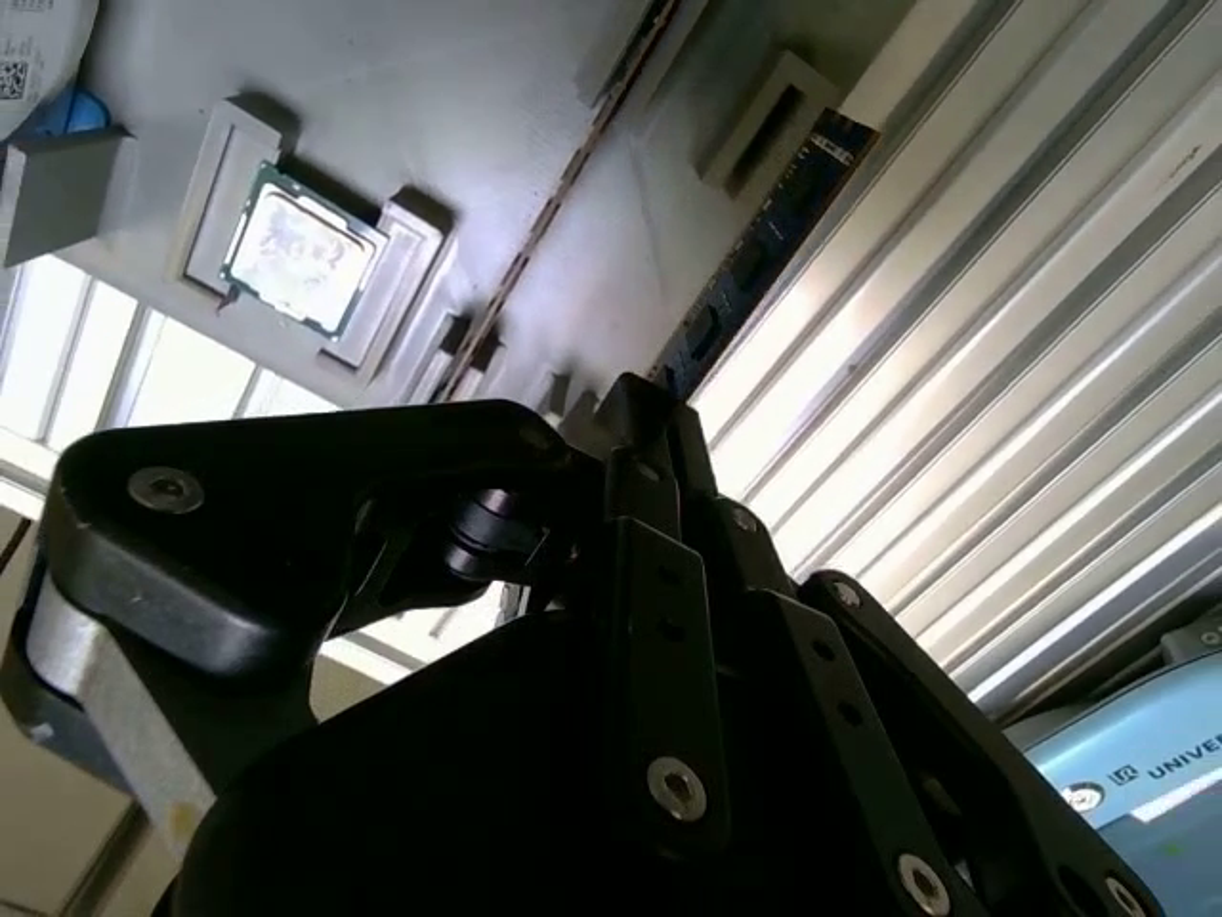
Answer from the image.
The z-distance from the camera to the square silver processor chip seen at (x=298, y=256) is twenty-one centimetres.
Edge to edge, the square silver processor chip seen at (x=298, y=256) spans four centimetres.
